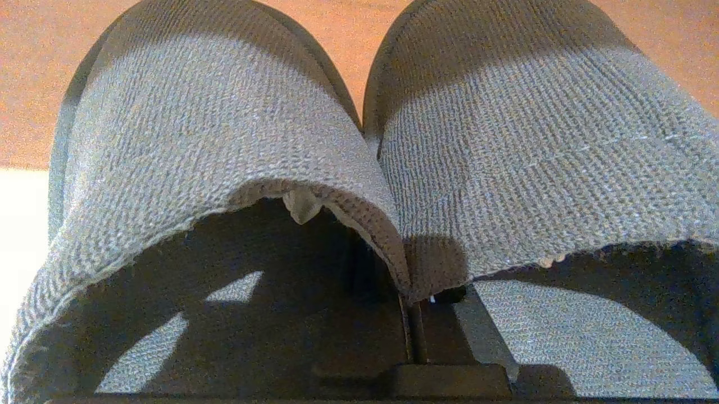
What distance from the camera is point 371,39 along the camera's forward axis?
27.1 cm
